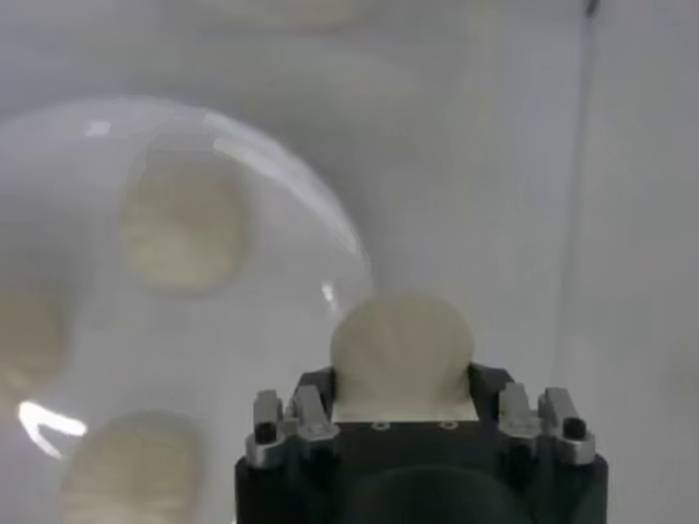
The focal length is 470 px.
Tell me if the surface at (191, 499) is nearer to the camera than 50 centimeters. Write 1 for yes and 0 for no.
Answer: 1
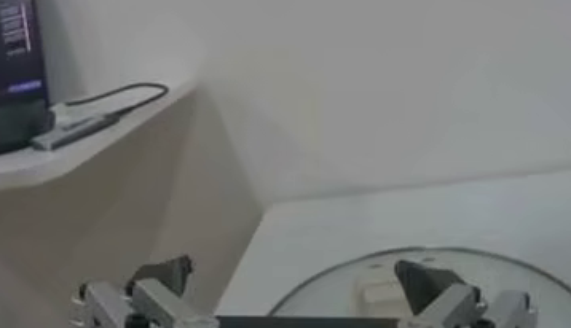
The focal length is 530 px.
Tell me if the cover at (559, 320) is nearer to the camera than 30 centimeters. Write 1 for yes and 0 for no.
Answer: 0
